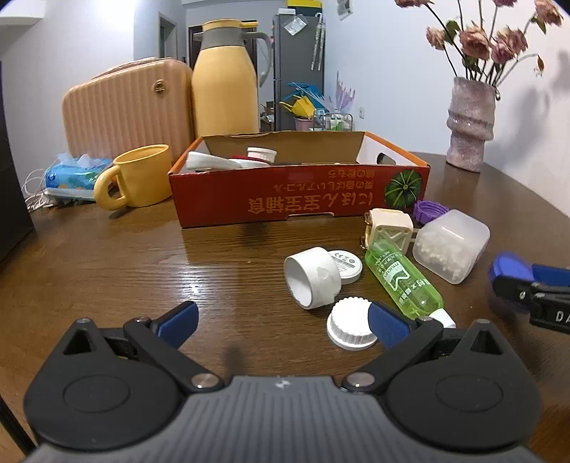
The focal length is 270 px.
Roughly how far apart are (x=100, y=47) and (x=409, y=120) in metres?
2.913

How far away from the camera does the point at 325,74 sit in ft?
8.326

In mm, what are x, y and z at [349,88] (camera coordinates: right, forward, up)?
(545, 1920, 1245)

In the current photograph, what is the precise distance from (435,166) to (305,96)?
227.7 centimetres

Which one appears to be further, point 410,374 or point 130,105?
point 130,105

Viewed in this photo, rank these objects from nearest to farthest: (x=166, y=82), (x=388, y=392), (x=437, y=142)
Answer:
(x=388, y=392)
(x=166, y=82)
(x=437, y=142)

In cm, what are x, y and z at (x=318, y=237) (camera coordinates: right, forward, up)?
(3.8, 29.5, 0.0)

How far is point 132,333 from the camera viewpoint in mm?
78

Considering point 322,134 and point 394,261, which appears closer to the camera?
point 394,261

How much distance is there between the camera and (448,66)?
76.7 centimetres

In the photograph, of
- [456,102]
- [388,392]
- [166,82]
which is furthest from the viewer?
[456,102]

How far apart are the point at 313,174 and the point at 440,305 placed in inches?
7.54

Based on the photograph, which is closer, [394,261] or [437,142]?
[394,261]

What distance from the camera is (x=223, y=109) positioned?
0.466 meters

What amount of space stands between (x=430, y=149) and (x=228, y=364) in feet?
4.050

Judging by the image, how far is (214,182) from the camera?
11.13 inches

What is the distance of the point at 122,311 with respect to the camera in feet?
0.648

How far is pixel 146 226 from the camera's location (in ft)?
1.047

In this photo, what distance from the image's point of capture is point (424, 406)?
0.149 feet

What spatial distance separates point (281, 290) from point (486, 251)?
0.262 m

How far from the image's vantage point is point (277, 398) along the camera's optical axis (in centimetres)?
5.3

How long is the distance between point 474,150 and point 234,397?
73.2cm

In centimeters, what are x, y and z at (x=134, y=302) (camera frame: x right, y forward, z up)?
(-13.4, 20.8, -5.8)
